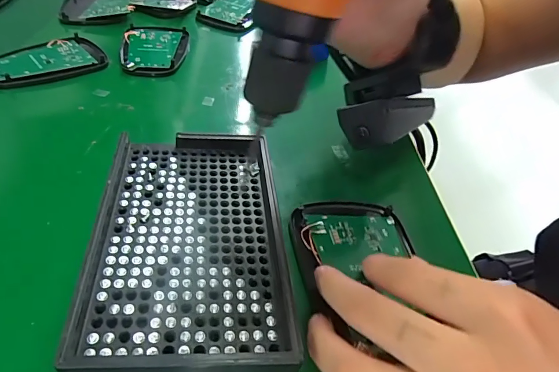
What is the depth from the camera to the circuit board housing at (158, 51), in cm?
37.4
